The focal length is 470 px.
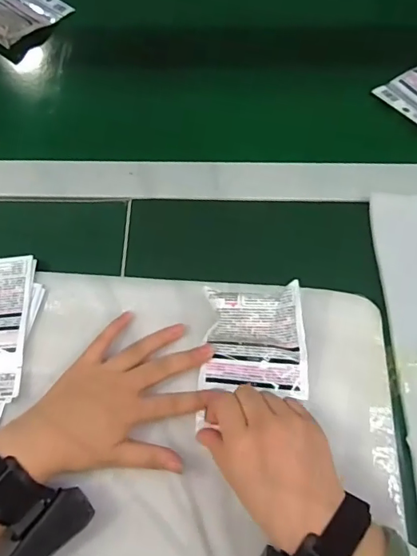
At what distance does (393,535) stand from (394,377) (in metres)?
0.137

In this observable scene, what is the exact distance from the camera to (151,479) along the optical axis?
42.5cm

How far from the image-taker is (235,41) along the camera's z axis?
567 millimetres

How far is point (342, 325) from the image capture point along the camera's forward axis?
18.91 inches

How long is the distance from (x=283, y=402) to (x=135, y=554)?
17.1 centimetres

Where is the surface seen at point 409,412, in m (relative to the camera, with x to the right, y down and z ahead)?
(0.173, 0.113, 0.446)

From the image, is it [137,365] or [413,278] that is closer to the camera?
[137,365]

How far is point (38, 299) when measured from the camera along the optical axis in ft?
1.543

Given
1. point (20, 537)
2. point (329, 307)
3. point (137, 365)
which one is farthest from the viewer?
point (329, 307)

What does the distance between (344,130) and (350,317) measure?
10.20 inches

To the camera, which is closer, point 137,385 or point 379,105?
point 137,385

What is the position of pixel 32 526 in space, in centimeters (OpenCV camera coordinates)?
(-13.5, 18.6, 37.8)

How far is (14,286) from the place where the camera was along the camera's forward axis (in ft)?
1.557

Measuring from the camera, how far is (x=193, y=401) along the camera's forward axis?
0.436m

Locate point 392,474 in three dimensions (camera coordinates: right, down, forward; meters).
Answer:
(0.151, 0.159, 0.432)

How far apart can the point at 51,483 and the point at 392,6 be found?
4.256ft

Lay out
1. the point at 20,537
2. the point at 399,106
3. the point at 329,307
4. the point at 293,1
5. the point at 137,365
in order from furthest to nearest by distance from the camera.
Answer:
the point at 293,1 → the point at 399,106 → the point at 329,307 → the point at 137,365 → the point at 20,537

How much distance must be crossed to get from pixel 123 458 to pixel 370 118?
48.2cm

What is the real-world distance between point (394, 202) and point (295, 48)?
22.8 cm

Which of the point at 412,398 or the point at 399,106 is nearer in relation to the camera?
the point at 412,398

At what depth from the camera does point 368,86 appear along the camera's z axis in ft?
1.945

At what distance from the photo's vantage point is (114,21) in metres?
0.775

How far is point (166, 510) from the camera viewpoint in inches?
16.59
